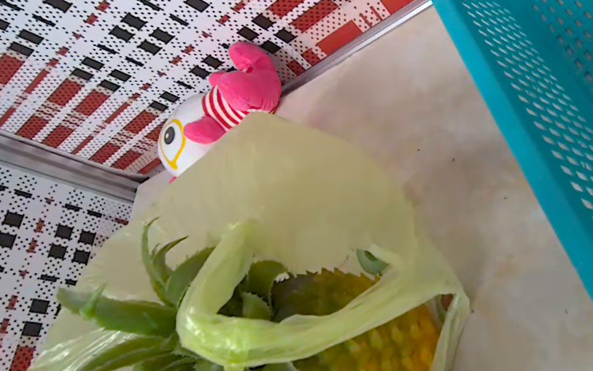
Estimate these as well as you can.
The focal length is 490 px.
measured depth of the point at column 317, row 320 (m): 0.241
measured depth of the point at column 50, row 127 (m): 0.887
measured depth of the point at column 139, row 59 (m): 0.724
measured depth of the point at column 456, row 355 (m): 0.346
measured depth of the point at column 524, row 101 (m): 0.260
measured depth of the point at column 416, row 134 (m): 0.449
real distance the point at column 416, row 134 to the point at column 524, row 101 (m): 0.190
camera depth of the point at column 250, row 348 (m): 0.225
